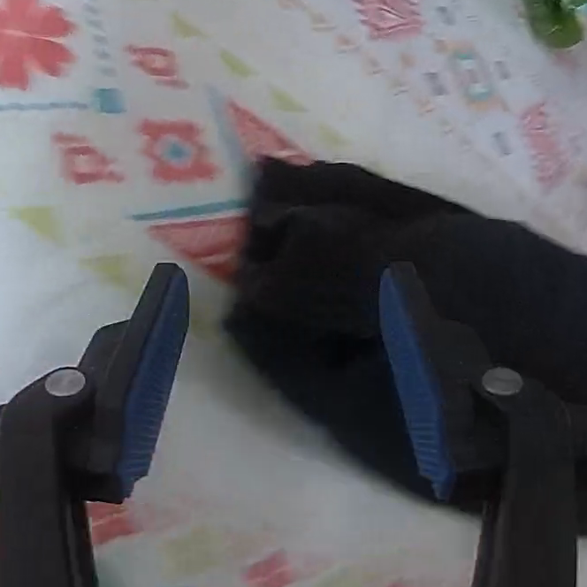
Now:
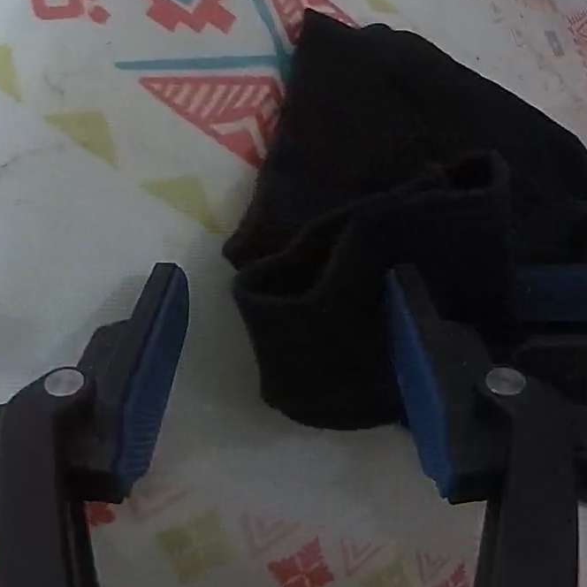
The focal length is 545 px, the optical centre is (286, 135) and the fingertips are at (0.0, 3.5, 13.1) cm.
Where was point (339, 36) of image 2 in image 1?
[298, 173]
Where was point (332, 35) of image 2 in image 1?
[293, 173]
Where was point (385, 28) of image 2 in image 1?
[338, 165]
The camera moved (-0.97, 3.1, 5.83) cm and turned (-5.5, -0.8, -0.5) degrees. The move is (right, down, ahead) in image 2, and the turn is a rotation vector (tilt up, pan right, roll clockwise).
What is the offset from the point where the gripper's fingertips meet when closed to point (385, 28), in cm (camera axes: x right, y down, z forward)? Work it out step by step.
Same point in image 1: (338, 165)
Lens distortion: small
With the camera's turn undone = (338, 165) rotated by (5.5, 0.8, 0.5) degrees = (346, 113)
Shift in y = 113 - 28 = 85 px
Pixels from centre = 113 - 135 = -22 px
Depth = (focal length * move down - pixels from centre * move ahead) / shift = (545 * 3.1 - (-22) * 5.83) / 85 = (1689.5 - (-128.26)) / 85 = 1817.76 / 85 = 21.4 cm
Right of the camera = (x - centre x) * depth / focal length = (385 - 286) * 21.4 / 545 = 3.9 cm
Down from the camera = (y - centre y) * depth / focal length = (28 - 135) * 21.4 / 545 = -4.2 cm
From the fingertips = (right, down, depth) - fingertips = (3.9, -4.2, 21.4) - (0.0, 3.5, 13.1) = (3.9, -7.7, 8.3) cm
Between the fingers? no
